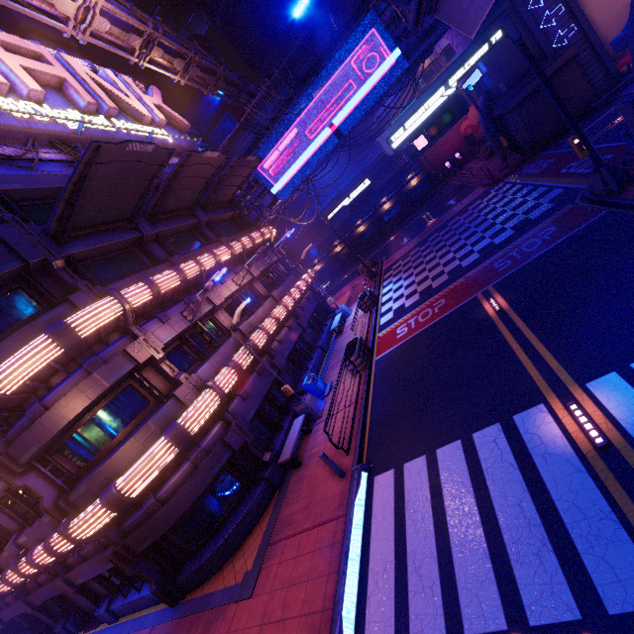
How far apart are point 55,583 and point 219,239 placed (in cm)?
1788

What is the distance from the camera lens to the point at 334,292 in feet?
132

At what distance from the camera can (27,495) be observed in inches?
483

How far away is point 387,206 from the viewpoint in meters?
48.7

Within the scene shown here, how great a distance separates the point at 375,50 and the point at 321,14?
5522mm

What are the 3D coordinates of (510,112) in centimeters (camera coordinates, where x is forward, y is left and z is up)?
(2327, -1421, 1501)

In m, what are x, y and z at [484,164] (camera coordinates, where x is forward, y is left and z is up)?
(32.72, -17.33, 15.69)

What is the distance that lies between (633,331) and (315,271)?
4979cm

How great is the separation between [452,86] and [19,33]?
28.5 m

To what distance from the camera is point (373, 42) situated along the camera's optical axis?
22594 mm

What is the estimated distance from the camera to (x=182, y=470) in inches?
430

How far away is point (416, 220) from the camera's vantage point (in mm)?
37781

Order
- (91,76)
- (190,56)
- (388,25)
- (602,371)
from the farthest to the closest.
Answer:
(190,56)
(388,25)
(91,76)
(602,371)

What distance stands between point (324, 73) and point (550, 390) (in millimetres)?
26184

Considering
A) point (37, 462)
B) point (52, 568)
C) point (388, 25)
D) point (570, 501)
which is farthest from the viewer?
point (388, 25)

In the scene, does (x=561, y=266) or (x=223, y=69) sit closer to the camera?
(x=561, y=266)

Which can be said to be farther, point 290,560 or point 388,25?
point 388,25

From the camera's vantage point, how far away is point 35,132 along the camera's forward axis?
1269 centimetres

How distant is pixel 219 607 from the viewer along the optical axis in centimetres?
944

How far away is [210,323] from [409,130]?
12.3 metres

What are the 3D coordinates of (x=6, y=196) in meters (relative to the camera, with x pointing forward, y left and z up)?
(11.52, 11.29, 4.38)

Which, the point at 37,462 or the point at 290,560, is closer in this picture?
the point at 290,560

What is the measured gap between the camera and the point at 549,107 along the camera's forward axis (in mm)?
21922
